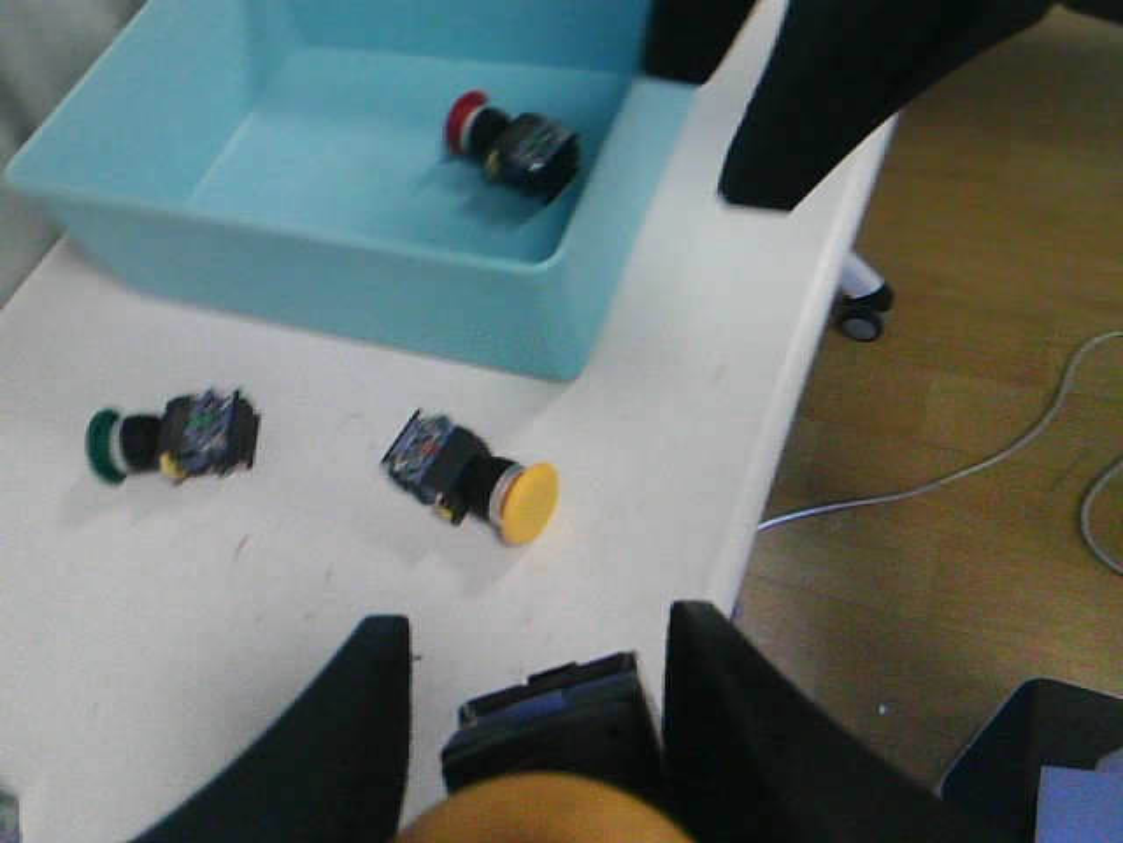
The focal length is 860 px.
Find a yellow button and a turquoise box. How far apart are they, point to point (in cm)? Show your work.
Yellow button: at (532, 496), depth ≈ 35.9 cm
Turquoise box: at (248, 158), depth ≈ 54.4 cm
Gap across the image ≈ 26.4 cm
Depth gap = 54.4 - 35.9 = 18.5 cm
Total distance = √(gap across the image² + depth gap²) = √(26.4² + 18.5²) = 32.2 cm
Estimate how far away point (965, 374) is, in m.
1.275
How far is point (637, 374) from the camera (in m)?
0.414
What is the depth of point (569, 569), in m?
0.376
